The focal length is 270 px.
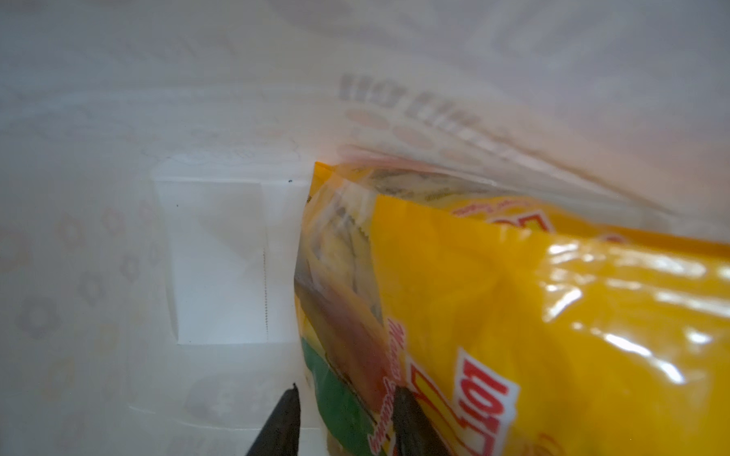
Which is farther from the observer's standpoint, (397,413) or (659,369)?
(397,413)

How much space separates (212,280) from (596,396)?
0.23m

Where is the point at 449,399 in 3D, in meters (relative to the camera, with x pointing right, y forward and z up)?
(0.023, 0.074, -0.044)

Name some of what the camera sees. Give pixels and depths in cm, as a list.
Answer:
- yellow packet (561, 323): 6.4 cm

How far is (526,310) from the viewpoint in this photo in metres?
0.07

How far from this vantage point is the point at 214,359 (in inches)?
7.31

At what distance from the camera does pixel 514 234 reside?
0.233 ft

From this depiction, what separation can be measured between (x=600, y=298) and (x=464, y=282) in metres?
0.03

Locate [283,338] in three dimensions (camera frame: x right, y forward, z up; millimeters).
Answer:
(-61, 194, -77)

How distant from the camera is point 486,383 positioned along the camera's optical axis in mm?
69

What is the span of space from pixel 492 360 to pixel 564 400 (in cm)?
1.5

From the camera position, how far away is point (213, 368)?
18.4 cm

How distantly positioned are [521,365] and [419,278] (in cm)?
3.1

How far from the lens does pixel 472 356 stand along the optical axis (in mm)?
71

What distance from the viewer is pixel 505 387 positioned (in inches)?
2.65

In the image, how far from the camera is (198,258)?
21.0 centimetres
